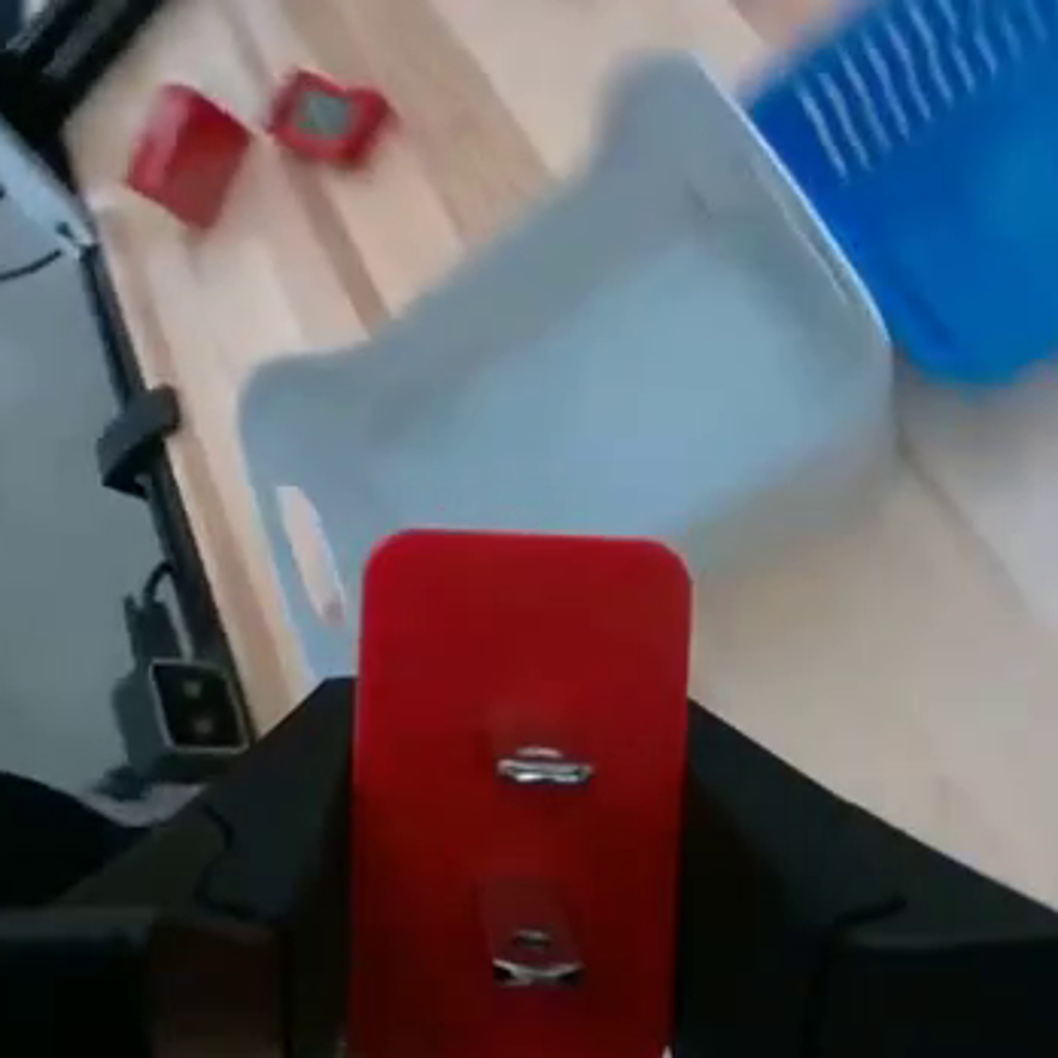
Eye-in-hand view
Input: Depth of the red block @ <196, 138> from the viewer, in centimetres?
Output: 50.0cm
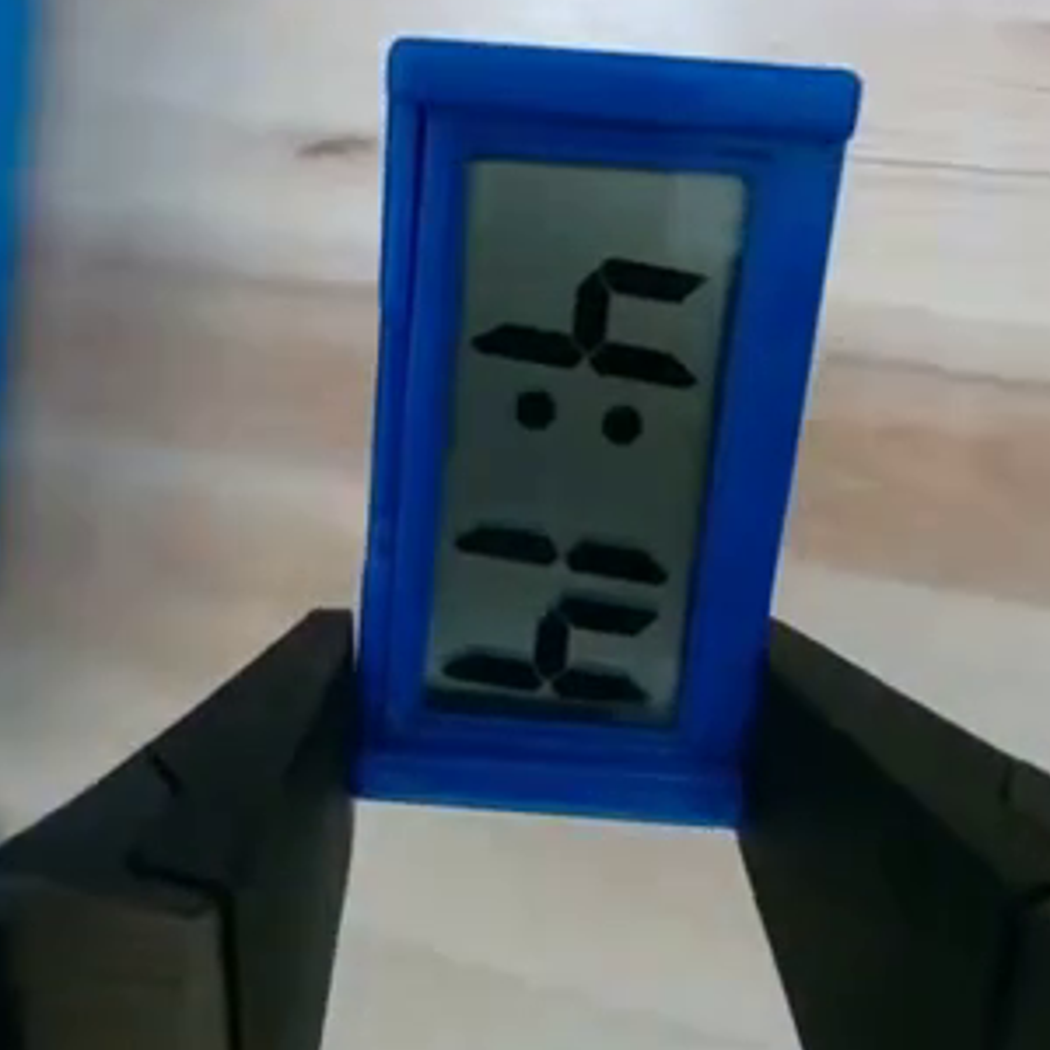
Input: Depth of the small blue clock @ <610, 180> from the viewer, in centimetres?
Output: 8.3cm
